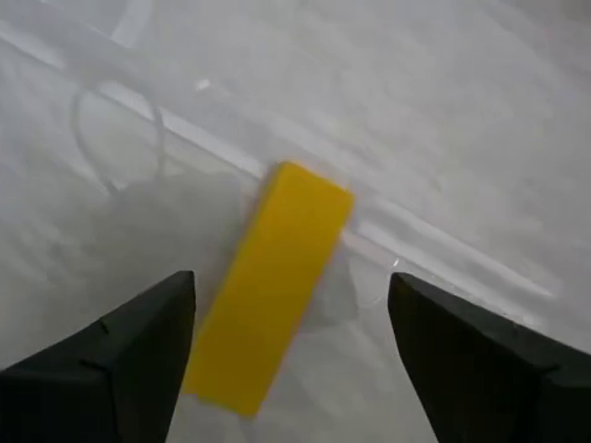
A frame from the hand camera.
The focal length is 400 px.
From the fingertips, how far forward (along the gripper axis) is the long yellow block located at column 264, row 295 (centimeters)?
1.2
